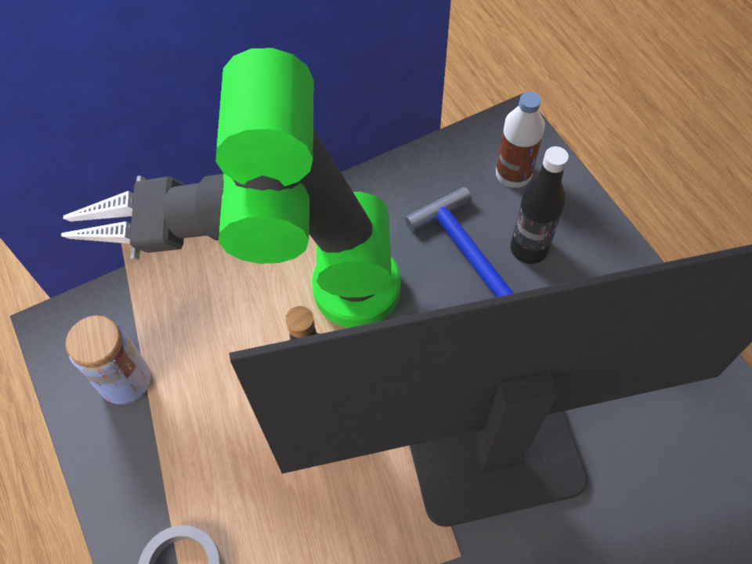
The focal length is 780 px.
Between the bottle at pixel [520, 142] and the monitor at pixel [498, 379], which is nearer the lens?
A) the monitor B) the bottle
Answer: A
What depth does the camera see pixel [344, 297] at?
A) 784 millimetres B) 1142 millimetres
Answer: B
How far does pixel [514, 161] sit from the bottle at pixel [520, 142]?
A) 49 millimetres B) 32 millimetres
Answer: A
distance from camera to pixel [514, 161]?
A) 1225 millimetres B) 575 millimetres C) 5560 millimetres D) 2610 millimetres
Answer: A
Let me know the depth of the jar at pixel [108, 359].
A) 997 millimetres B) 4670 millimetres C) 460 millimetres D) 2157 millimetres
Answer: A
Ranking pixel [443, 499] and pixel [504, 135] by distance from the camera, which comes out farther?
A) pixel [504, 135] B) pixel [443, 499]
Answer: A
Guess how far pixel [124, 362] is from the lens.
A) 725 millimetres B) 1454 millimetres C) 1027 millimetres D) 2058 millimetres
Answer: C
